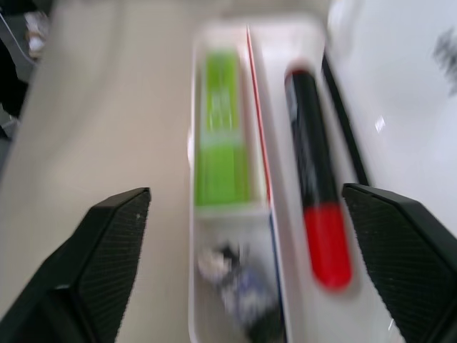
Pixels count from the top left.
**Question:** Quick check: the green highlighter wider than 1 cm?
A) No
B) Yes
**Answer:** B)

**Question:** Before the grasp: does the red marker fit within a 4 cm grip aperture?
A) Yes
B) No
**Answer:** A)

